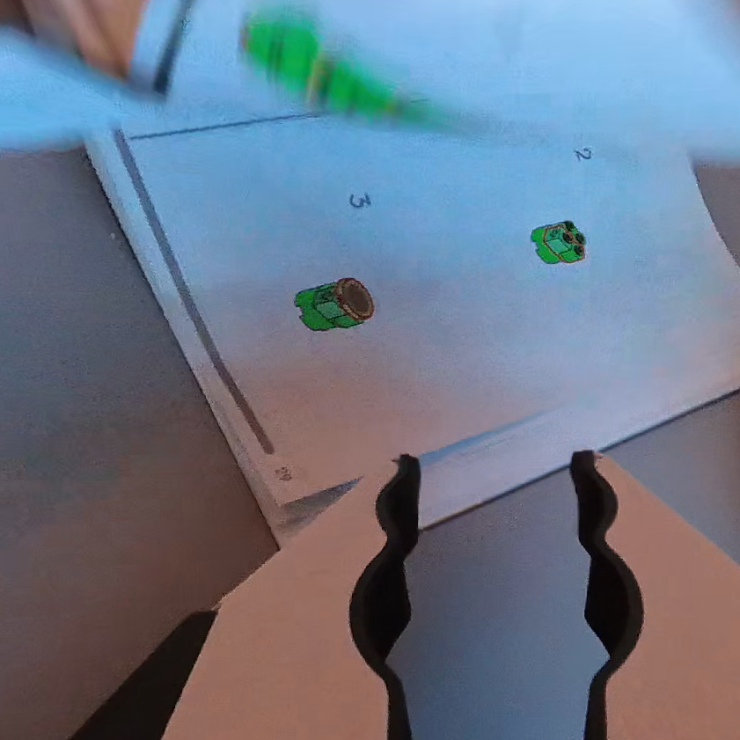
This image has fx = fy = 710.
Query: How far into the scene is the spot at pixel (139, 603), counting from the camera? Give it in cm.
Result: Around 15.2 centimetres.
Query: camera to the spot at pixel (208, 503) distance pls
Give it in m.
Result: I'd say 0.165 metres.
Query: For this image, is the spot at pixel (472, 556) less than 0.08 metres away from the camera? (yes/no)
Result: No.
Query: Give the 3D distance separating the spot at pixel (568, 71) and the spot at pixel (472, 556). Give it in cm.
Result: 10.6 centimetres or so.
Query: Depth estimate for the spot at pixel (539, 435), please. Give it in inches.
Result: That's 7.4 inches.
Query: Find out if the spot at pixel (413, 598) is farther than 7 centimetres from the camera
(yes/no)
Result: Yes.
